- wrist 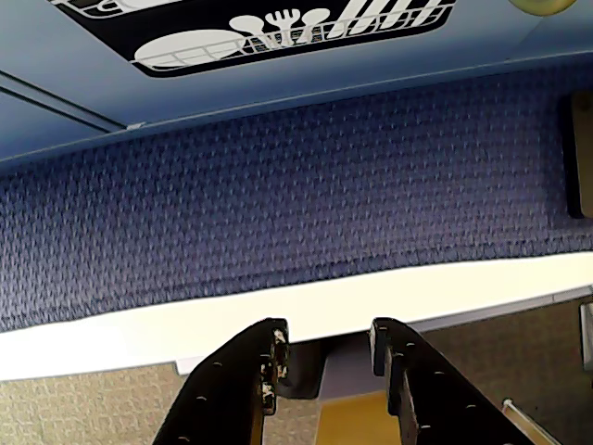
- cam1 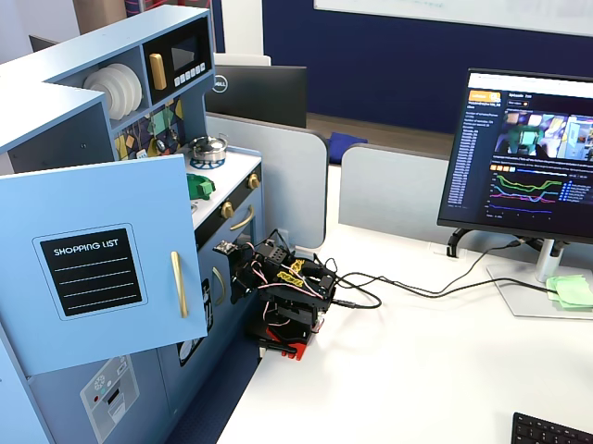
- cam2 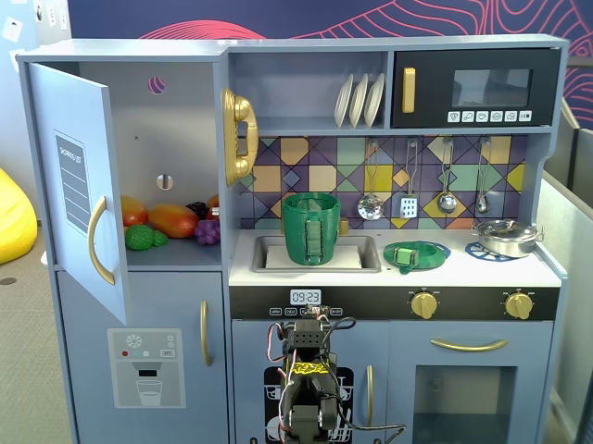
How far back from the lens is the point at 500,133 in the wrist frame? Around 35.9 cm.
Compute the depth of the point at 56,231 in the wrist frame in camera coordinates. Close to 37.2 cm.
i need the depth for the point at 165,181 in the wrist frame I'd say 36.6 cm.
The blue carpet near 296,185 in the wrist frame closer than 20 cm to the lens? No
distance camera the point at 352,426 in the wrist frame It's roughly 38.9 cm from the lens.
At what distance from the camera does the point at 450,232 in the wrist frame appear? That's 36.5 cm.
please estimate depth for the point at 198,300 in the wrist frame Close to 37.3 cm.
